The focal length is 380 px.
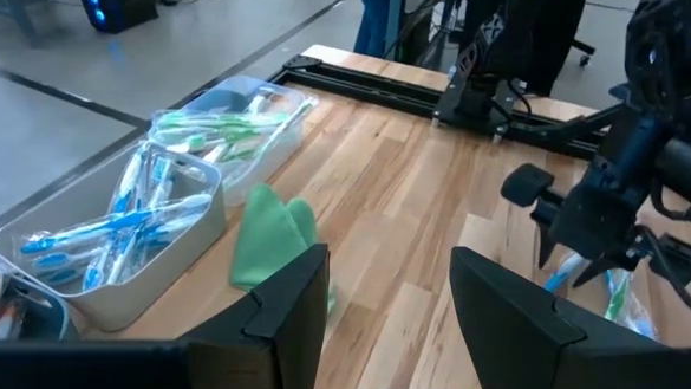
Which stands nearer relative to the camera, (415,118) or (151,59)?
(415,118)

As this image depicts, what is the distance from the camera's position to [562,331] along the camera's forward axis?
0.195 feet

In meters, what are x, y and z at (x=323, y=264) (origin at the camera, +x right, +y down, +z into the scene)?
(-0.005, 0.017, 0.094)

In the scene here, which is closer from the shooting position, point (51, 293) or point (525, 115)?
point (51, 293)

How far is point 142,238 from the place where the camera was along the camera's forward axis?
42.2 centimetres

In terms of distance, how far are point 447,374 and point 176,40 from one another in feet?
11.084

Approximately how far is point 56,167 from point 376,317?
6.962ft

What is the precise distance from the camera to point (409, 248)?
1.565ft

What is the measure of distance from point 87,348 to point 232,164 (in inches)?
18.97

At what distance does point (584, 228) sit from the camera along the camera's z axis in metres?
0.340

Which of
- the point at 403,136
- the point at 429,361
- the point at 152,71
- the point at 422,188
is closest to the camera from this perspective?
the point at 429,361

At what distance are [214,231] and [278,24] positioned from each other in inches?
129.71

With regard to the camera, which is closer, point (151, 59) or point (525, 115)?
point (525, 115)

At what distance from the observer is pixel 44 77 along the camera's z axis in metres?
2.589

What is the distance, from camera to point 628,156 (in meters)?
0.324

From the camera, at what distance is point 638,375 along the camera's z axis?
1.67 inches

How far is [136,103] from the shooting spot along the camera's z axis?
7.833ft

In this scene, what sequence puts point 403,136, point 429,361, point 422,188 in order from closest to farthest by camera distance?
point 429,361 → point 422,188 → point 403,136

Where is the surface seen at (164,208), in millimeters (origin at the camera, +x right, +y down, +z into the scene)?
(-201, 16, 428)

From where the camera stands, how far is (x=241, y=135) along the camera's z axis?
55.1 centimetres

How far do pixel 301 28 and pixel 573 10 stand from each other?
8.475ft

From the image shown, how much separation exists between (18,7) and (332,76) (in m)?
3.481

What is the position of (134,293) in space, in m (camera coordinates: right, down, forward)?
(-0.208, 0.098, 0.377)
